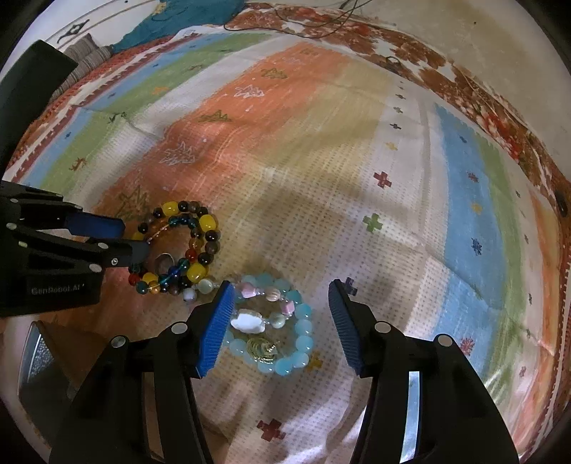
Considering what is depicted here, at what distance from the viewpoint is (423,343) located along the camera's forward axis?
6.3 centimetres

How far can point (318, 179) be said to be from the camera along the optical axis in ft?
0.608

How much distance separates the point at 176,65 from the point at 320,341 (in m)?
0.477

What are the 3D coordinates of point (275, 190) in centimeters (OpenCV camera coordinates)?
(-0.8, -3.6, 18.1)

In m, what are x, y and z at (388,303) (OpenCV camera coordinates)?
(0.076, 0.052, 0.143)

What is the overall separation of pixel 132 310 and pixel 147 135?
189mm

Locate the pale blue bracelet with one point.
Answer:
(282, 321)

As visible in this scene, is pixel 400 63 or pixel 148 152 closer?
pixel 148 152

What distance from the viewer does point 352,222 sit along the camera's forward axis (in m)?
0.170

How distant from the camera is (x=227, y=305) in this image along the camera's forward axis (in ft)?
0.329

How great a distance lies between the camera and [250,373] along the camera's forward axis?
123mm

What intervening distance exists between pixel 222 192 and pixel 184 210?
0.036 m

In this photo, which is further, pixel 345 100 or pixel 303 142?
pixel 345 100

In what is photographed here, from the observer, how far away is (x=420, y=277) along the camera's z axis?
147 millimetres

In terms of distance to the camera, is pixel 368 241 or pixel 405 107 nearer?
pixel 368 241

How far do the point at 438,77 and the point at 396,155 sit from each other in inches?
18.44

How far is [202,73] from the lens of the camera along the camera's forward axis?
0.261 m

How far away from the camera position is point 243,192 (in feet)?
0.587
